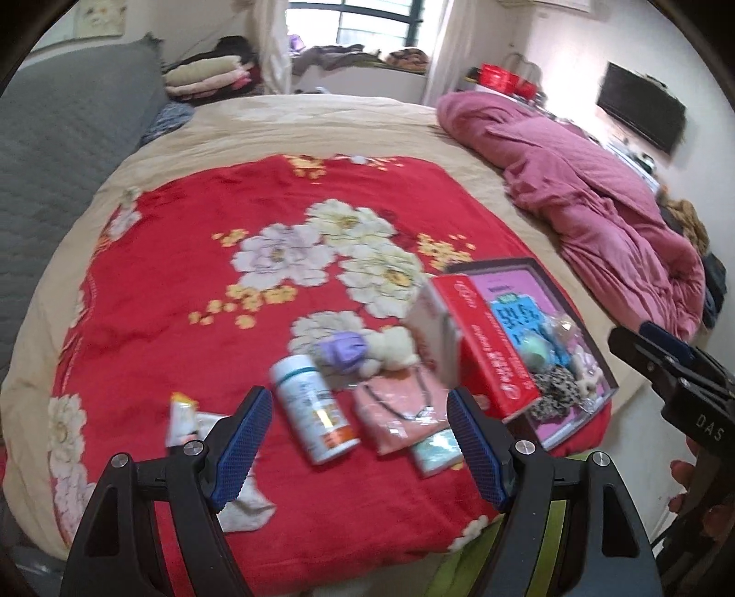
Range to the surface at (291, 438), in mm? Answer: 267
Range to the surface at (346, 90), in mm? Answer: 2181
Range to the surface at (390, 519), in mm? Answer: 220
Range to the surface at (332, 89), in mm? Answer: 2138
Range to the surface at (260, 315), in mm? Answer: 354
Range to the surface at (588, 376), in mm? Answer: 324
